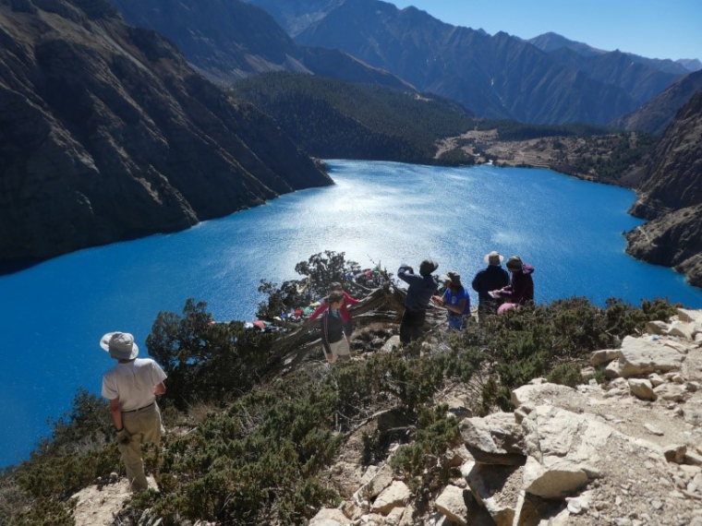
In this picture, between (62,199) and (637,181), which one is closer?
(62,199)

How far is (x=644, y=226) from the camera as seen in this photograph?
47219 mm

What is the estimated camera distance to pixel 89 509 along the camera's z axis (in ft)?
16.6

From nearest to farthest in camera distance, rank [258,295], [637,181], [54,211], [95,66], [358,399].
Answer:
[358,399] < [258,295] < [54,211] < [95,66] < [637,181]

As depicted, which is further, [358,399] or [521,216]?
[521,216]

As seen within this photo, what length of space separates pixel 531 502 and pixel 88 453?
5731mm

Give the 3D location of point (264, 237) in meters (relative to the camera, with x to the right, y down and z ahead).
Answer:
(-7.54, -2.22, 42.72)

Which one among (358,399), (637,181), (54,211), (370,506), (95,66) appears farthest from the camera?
(637,181)

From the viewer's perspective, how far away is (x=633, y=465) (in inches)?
108

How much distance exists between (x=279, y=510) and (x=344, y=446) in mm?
1368

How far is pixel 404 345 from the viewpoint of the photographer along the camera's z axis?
7352 mm

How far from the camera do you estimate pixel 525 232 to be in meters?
46.8

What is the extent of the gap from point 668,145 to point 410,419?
263ft

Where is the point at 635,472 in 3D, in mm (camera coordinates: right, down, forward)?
(1571, 1162, 2707)

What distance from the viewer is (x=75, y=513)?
504 centimetres

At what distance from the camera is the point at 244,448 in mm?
4629

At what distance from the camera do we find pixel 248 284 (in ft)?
105

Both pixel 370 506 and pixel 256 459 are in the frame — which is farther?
pixel 256 459

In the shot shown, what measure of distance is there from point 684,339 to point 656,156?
8192cm

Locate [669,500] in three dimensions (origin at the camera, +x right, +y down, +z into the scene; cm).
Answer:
(166, 124, 255)

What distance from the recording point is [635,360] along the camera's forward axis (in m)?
4.48

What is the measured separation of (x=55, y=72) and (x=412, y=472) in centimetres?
5296

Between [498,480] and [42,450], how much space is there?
11.9m
